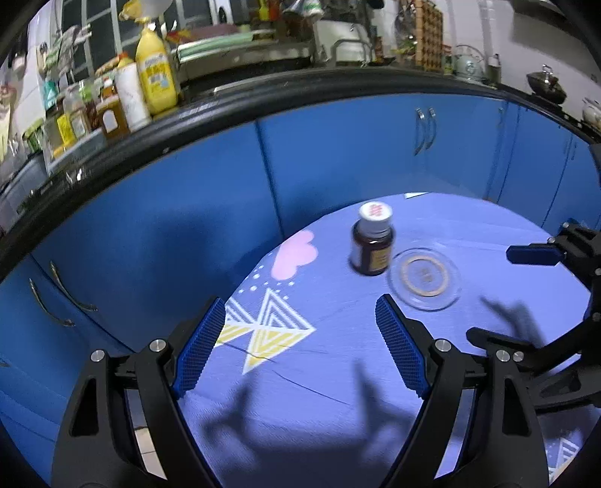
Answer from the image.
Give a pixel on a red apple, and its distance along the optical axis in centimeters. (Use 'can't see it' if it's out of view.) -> can't see it
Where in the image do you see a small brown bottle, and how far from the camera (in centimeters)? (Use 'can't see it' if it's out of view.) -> (371, 240), 21 centimeters
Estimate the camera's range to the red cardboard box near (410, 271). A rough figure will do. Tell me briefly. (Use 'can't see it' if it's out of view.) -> can't see it
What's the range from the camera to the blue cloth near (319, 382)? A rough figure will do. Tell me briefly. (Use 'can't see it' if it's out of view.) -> About 16 centimeters from the camera.
